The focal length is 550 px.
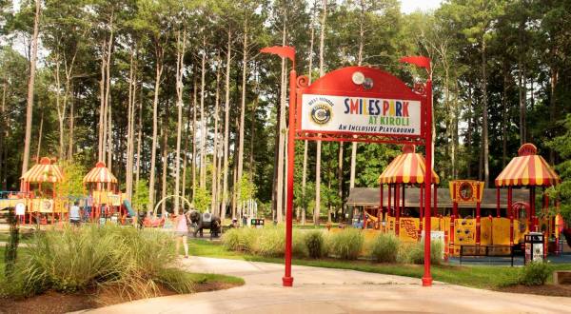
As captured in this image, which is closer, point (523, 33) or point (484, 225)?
point (484, 225)

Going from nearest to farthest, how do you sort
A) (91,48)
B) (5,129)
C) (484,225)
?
1. (484,225)
2. (91,48)
3. (5,129)

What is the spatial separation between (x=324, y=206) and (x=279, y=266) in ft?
151

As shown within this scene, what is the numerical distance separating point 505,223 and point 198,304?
654 inches

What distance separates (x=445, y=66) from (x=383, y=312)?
39.6 meters

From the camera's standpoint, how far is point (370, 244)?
16422 millimetres

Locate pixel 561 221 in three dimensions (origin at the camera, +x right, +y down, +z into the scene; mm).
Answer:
(12269, 2851, 24516)

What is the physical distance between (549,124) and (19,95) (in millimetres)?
54470

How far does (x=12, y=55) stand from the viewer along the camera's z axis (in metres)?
61.0

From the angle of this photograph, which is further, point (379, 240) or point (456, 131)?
point (456, 131)

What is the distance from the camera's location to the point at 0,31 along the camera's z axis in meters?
44.6

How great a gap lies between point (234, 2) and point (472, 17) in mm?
18885

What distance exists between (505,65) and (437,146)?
11202mm

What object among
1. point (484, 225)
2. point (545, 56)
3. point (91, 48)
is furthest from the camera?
point (91, 48)

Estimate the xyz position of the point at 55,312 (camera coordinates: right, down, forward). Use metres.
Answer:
(-3.16, 2.14, 7.61)

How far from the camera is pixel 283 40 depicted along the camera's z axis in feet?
143

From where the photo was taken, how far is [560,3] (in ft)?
122

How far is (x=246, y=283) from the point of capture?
442 inches

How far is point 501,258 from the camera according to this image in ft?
64.6

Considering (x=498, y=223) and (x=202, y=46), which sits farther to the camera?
(x=202, y=46)

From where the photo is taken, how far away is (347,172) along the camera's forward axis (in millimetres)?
57500

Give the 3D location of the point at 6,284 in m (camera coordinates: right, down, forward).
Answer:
(-4.12, 1.89, 8.16)

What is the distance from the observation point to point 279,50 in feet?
38.8
